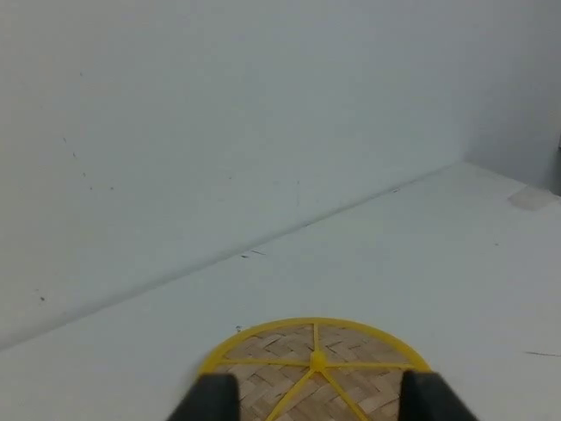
Input: With pixel (158,405) as zero, what's the depth of pixel (91,285)?
Output: The gap is 12.7 cm.
Input: Pixel (4,236) closer than 30 cm to the lens? Return a boolean.
Output: False
Input: I'd like the distance from the camera to pixel (428,113).
Output: Estimated at 108.7 cm.
Input: In this picture, how far from the camera is pixel (492,369)?
Output: 74.5 cm.
Input: For this image, is pixel (138,367) less than 30 cm away from the camera? Return a boolean.
Output: False
Input: How far is pixel (120,16) from where the picture was taken?
Output: Looks like 73.4 cm.
Input: Compute the norm of the vector from pixel (91,285) to pixel (4,236).
Output: Close to 11.8 cm.
